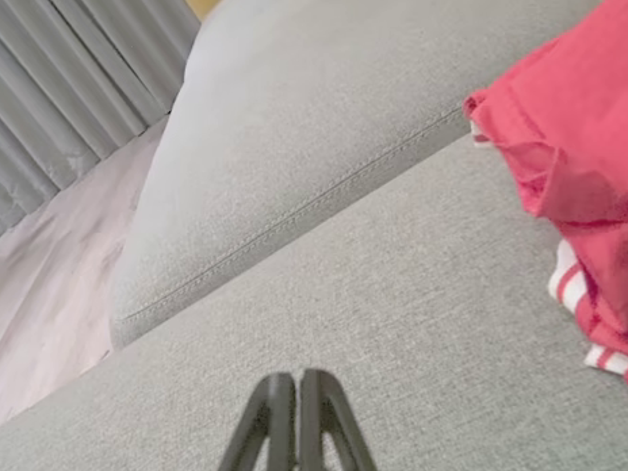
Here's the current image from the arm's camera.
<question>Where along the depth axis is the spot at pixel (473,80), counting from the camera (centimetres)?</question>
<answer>56.5 cm</answer>
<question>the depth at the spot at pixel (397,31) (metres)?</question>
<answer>0.711 m</answer>
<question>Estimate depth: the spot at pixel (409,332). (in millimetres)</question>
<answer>252 mm</answer>
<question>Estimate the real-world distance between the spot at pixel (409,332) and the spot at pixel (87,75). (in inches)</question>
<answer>146.0 in</answer>
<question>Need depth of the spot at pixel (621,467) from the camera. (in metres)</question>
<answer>0.163 m</answer>
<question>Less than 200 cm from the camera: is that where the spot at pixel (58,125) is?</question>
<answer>No</answer>
